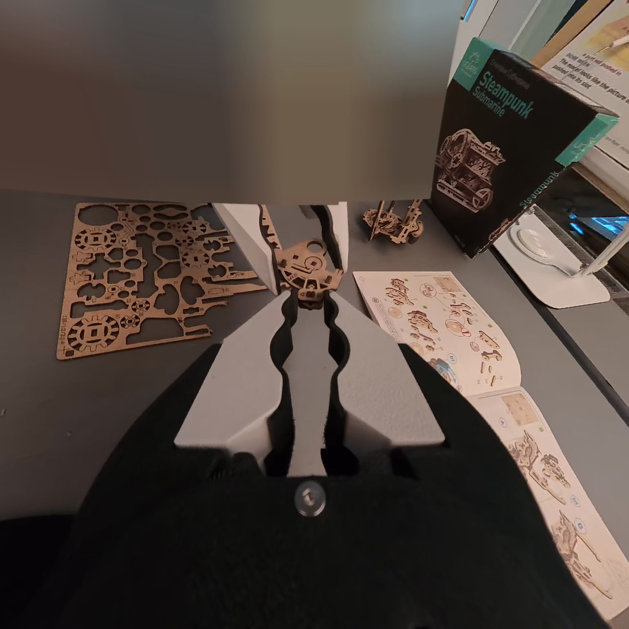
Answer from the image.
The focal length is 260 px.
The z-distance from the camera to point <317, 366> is 0.225m.
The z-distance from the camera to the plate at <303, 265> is 0.164m.
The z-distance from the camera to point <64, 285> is 0.208m.
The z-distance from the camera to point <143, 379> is 0.187m.
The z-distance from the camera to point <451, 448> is 0.062m.
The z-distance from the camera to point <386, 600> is 0.039m.
